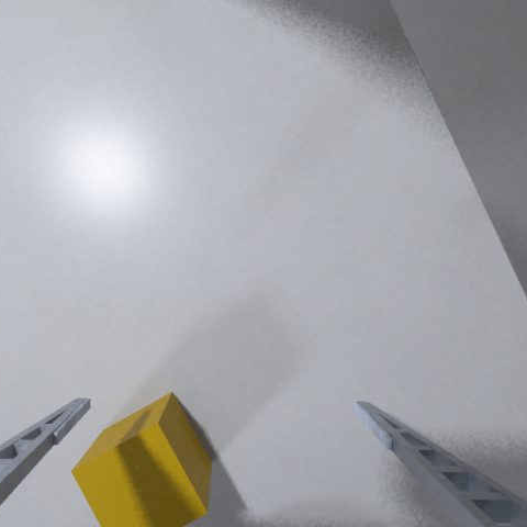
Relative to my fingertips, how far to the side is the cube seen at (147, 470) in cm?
3.2 to the left

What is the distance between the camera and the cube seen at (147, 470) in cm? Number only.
17.5

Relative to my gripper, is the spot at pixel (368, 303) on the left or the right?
right

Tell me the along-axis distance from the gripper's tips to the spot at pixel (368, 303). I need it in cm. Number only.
5.8

